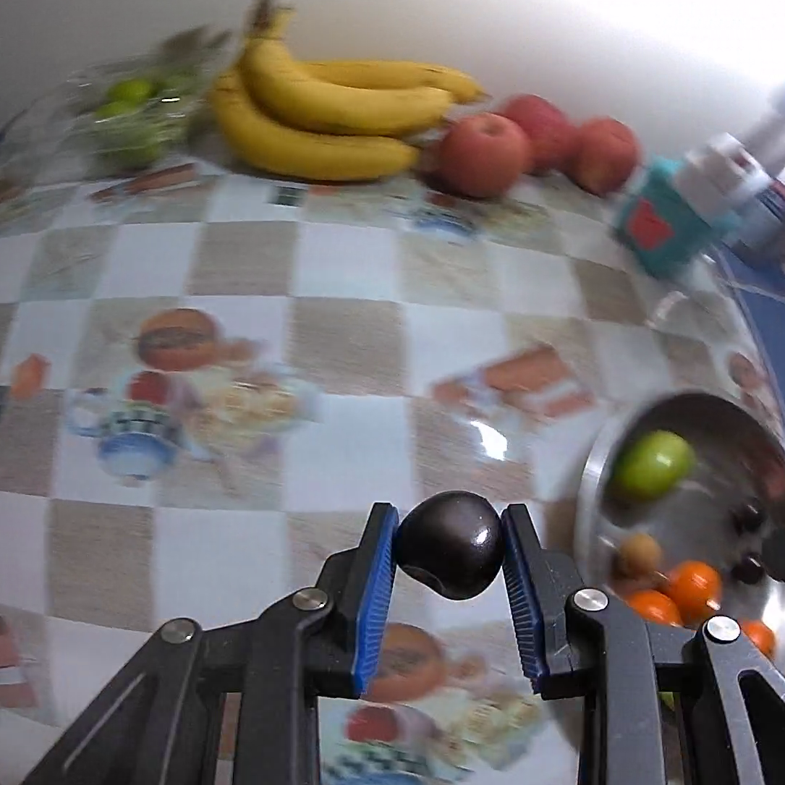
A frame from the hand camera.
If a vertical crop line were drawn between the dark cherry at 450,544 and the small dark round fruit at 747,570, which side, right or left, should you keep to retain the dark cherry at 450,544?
left
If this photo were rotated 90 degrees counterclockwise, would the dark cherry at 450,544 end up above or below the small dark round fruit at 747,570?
below
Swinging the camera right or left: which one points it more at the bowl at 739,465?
right
